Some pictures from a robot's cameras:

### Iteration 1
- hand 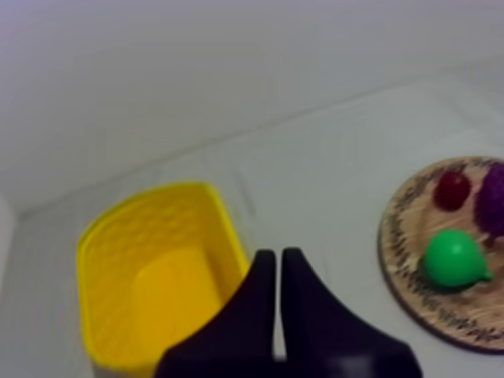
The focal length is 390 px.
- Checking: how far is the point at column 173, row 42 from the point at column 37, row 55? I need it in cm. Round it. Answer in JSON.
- {"value_cm": 24}
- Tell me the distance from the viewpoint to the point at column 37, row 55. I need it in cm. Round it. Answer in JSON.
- {"value_cm": 56}

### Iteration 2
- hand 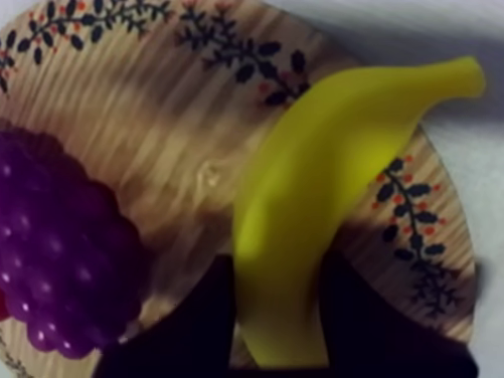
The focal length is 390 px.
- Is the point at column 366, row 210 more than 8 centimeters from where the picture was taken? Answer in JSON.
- {"value": true}
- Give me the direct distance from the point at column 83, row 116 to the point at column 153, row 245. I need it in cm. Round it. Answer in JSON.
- {"value_cm": 6}
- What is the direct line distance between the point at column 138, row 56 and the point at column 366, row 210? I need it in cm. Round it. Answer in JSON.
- {"value_cm": 10}
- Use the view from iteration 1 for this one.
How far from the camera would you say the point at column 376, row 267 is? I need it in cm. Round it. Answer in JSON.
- {"value_cm": 49}
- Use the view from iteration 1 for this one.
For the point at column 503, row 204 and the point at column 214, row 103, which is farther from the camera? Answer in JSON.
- {"value": "point at column 214, row 103"}

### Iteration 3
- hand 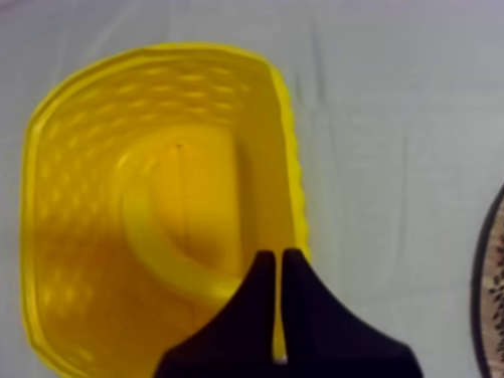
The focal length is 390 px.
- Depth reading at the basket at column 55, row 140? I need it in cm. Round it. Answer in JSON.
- {"value_cm": 28}
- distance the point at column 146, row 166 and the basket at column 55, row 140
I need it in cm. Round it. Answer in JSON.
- {"value_cm": 10}
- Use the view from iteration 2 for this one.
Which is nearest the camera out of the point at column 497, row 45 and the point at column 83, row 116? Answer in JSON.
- {"value": "point at column 497, row 45"}
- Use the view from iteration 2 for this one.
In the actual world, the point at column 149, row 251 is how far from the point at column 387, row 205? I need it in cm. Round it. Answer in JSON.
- {"value_cm": 10}
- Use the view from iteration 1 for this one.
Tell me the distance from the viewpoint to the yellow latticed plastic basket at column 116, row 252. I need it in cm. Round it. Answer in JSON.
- {"value_cm": 50}
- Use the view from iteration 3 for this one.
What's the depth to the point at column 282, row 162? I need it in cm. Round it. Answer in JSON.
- {"value_cm": 24}
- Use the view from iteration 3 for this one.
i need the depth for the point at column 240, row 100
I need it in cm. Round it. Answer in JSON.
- {"value_cm": 30}
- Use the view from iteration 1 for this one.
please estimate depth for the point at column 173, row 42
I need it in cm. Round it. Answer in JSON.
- {"value_cm": 62}
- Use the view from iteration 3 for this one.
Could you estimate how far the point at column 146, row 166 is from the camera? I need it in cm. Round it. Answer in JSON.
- {"value_cm": 35}
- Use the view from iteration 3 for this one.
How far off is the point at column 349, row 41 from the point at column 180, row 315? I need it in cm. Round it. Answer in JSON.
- {"value_cm": 32}
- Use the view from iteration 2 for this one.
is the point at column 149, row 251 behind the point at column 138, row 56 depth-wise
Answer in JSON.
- {"value": true}
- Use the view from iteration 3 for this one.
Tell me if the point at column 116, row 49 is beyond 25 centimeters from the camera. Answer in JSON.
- {"value": true}
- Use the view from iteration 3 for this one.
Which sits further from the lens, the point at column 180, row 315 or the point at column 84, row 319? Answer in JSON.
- {"value": "point at column 180, row 315"}
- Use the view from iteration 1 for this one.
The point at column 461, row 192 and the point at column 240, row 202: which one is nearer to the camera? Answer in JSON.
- {"value": "point at column 461, row 192"}
